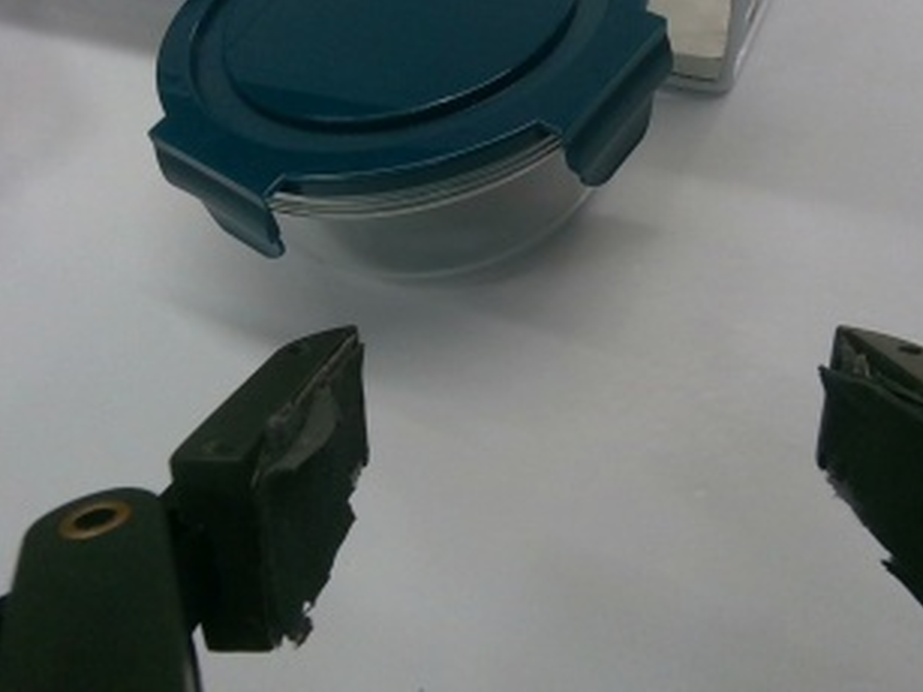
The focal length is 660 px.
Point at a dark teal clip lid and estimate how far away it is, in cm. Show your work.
Location: (359, 82)
Endpoints: (166, 112), (647, 112)
Size in the image = 647 - 166 = 481 px
Actual size ~ 13.3 cm
Distance from the camera = focal length * actual size / size in the image = 660 * 13.3 / 481 = 18.2 cm
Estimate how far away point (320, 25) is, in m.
0.19
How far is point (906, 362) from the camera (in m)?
0.08
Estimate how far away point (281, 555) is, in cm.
7.1
